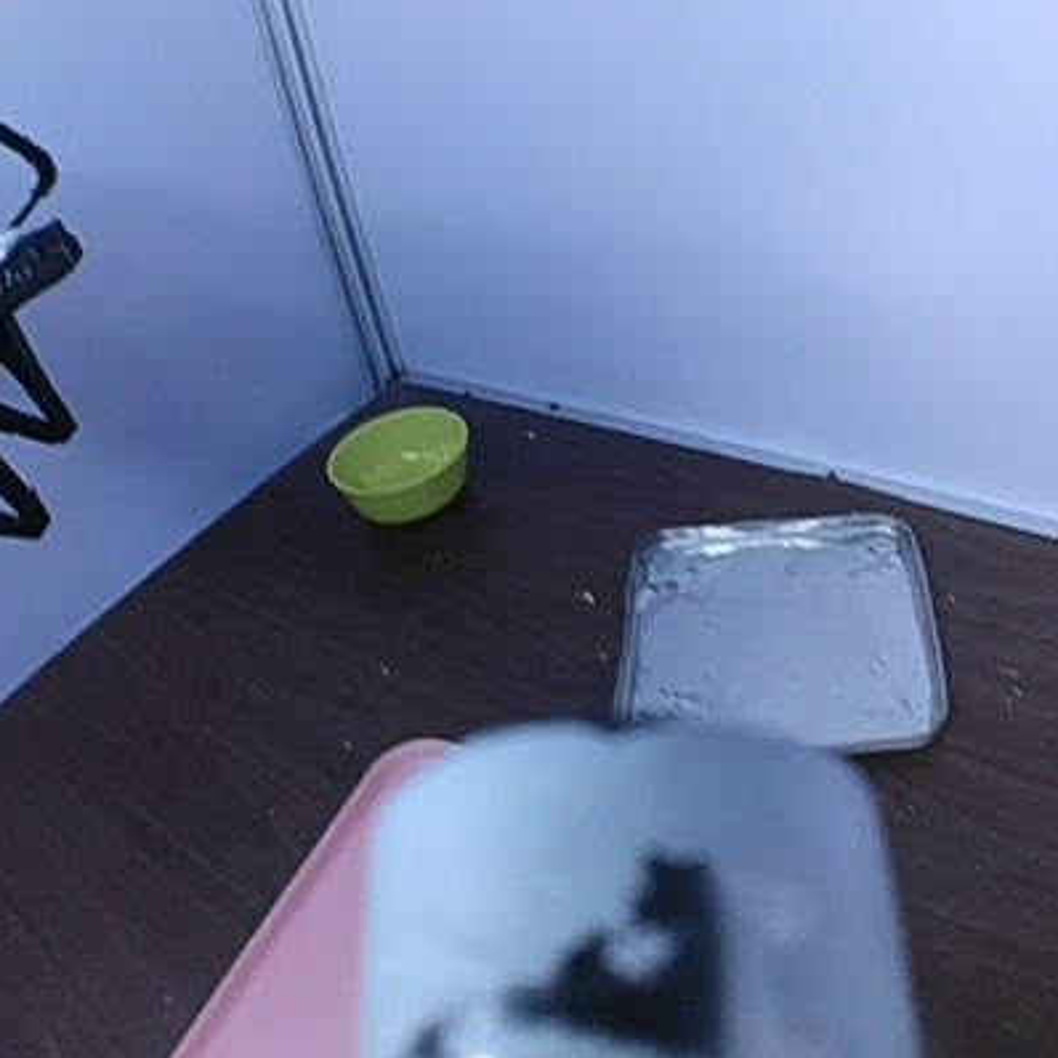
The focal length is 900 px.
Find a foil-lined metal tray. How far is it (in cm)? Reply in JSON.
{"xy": [793, 628], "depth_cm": 53.8}
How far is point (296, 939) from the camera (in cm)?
40.7
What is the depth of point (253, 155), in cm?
73.5
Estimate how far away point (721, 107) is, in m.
0.559
